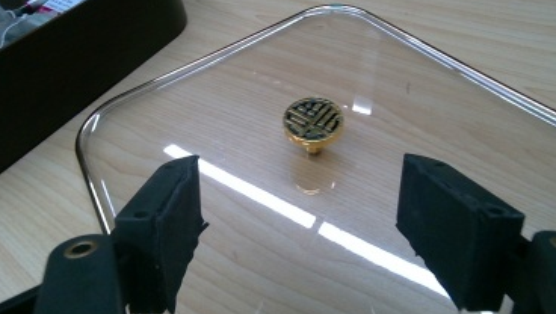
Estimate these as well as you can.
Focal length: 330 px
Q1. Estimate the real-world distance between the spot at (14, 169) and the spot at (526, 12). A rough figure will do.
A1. Around 40 centimetres.

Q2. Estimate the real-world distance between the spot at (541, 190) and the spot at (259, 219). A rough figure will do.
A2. Around 15 centimetres.

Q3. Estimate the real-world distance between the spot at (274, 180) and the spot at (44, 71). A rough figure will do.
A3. Around 17 centimetres.

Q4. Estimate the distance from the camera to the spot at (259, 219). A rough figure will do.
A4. Somewhere near 18 centimetres.

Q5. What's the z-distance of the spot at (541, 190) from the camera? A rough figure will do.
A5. The spot at (541, 190) sits about 17 centimetres away.

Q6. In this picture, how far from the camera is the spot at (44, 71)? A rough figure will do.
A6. That's 21 centimetres.

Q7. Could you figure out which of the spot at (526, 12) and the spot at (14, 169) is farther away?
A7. The more distant is the spot at (526, 12).

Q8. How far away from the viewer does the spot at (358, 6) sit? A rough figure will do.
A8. Looks like 30 centimetres.

